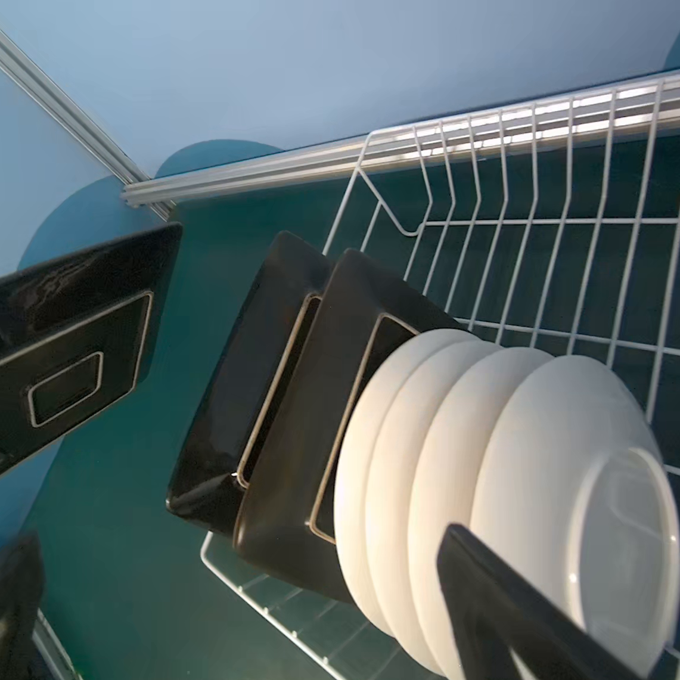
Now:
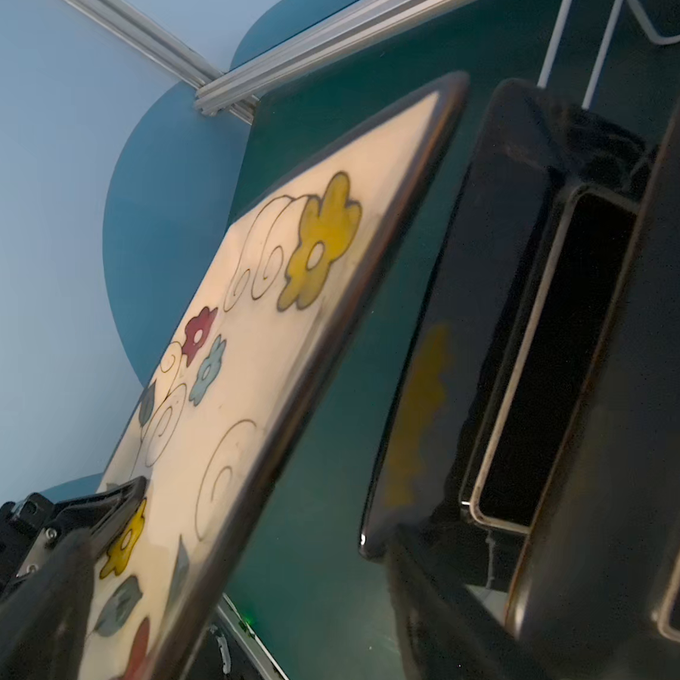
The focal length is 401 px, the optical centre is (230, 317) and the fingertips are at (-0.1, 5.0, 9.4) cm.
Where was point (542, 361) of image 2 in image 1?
[281, 385]
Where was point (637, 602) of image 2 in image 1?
[298, 516]
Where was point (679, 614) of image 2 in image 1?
[319, 520]
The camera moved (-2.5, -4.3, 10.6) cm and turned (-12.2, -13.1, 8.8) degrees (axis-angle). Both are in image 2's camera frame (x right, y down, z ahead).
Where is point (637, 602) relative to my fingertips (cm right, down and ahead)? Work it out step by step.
In image 1: (298, 516)
Lens distortion: small
Corrected for the turn = (298, 516) rotated by (12.2, 13.1, -8.8) degrees = (412, 409)
Disparity in x = 412 - 637 = -225 px
Pixels from centre = 412 - 230 = 182 px
Depth = (focal length * move right - pixels from centre * move ahead) / disparity = (401 * (-2.5) - 182 * 10.6) / (-225) = (-1002.5 - 1929.2) / (-225) = -2931.7 / (-225) = 13.0 cm
Right of the camera ~ 13.2 cm
Down from the camera ~ 8.8 cm
Offset = (right, down, depth) - fingertips = (13.2, 8.8, 13.0) - (-0.1, 5.0, 9.4) = (13.3, 3.8, 3.6) cm
Between the fingers? no
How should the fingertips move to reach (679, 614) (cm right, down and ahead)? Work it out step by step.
In image 1: (319, 520)
Lens distortion: small
Corrected for the turn = (319, 520) rotated by (12.2, 13.1, -8.8) degrees = (435, 412)
Disparity in x = 435 - 679 = -244 px
Pixels from centre = 435 - 230 = 205 px
Depth = (focal length * move right - pixels from centre * move ahead) / disparity = (401 * (-2.5) - 205 * 10.6) / (-244) = (-1002.5 - 2173) / (-244) = -3175.5 / (-244) = 13.0 cm
Right of the camera ~ 14.5 cm
Down from the camera ~ 9.1 cm
Offset = (right, down, depth) - fingertips = (14.5, 9.1, 13.0) - (-0.1, 5.0, 9.4) = (14.6, 4.1, 3.6) cm
Between the fingers? no
